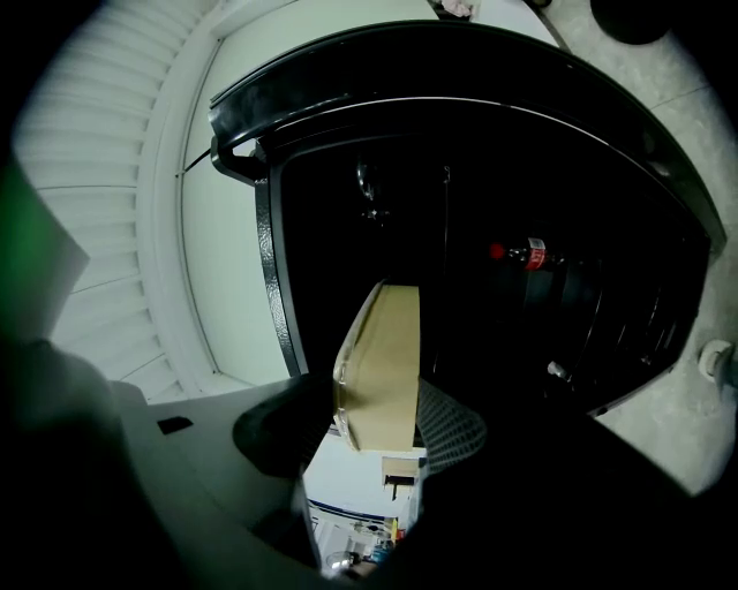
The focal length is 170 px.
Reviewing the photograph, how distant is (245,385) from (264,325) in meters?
0.786

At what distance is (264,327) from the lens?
0.962 meters

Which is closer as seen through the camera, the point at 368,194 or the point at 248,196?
the point at 368,194

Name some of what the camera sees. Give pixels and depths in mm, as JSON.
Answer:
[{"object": "container", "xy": [381, 367], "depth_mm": 96}, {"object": "red-capped cola bottle", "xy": [527, 254], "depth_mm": 230}]

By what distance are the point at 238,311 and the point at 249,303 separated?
16.1cm

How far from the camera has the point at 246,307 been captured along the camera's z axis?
3.141ft

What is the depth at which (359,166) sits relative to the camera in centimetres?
14.1

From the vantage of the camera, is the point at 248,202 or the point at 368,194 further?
the point at 248,202

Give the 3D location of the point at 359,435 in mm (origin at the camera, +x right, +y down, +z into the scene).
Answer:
(-9, 97, 98)

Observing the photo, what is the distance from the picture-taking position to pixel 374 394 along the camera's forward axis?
0.304 ft

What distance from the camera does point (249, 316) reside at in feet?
3.186

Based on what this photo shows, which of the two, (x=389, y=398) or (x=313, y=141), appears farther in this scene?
(x=313, y=141)

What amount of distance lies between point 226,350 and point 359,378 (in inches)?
65.82

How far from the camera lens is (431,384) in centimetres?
7.7

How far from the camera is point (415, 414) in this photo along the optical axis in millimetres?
91

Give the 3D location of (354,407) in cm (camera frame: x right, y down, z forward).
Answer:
(-1.1, 6.9, 9.3)

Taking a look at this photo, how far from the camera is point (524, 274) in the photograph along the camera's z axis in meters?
0.352

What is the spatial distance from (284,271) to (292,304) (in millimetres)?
33
